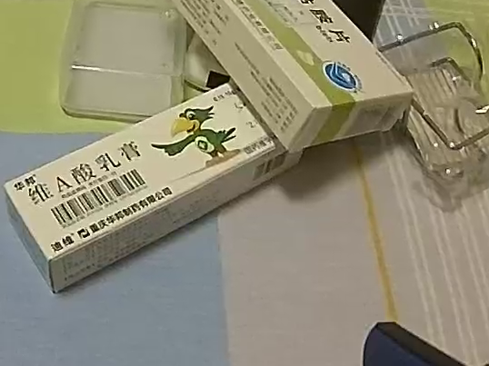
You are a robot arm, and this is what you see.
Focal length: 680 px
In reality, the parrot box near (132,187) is 4.5 cm wide.
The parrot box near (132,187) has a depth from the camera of 25.8 cm.
